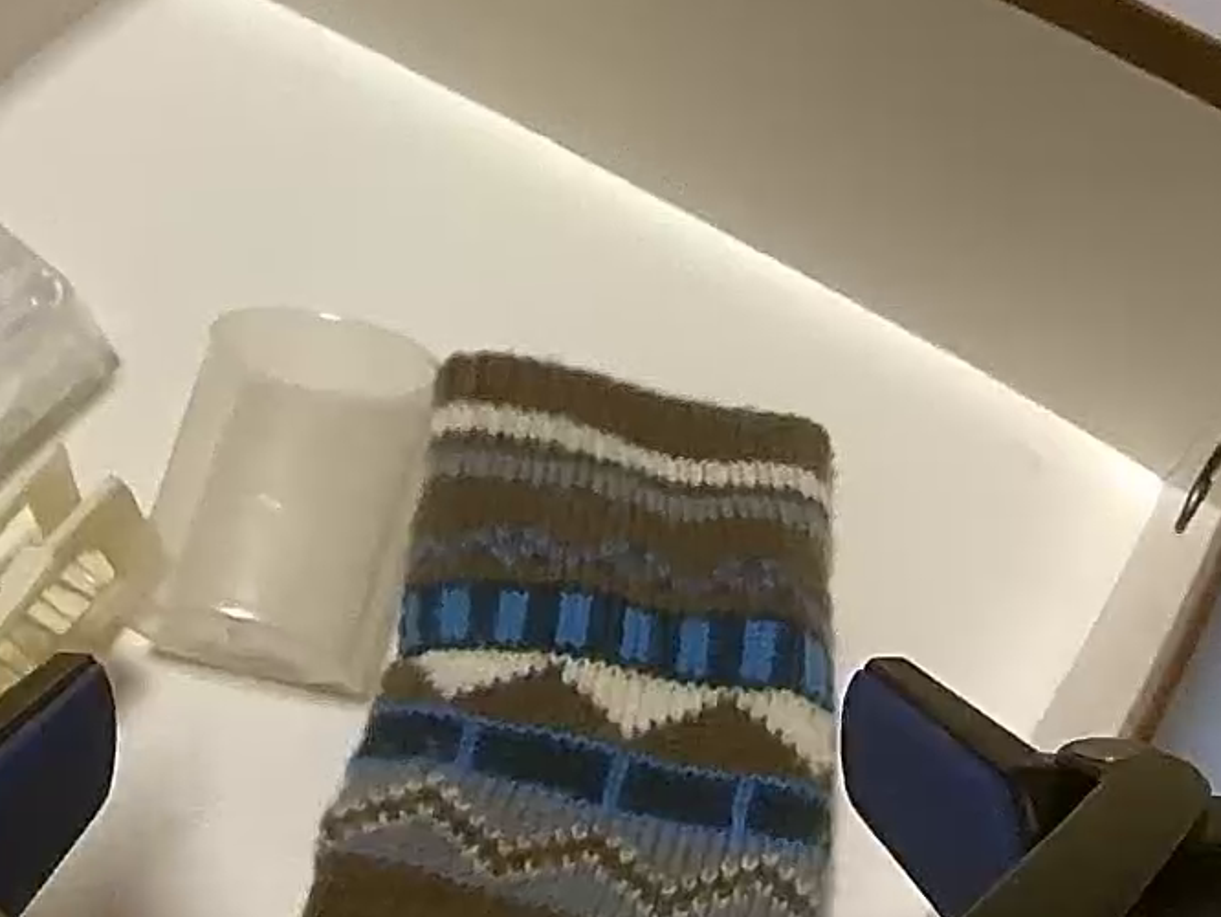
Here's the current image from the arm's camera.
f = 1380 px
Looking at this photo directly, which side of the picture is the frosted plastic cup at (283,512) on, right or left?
Left.
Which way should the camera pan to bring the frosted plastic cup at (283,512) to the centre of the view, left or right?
Left.
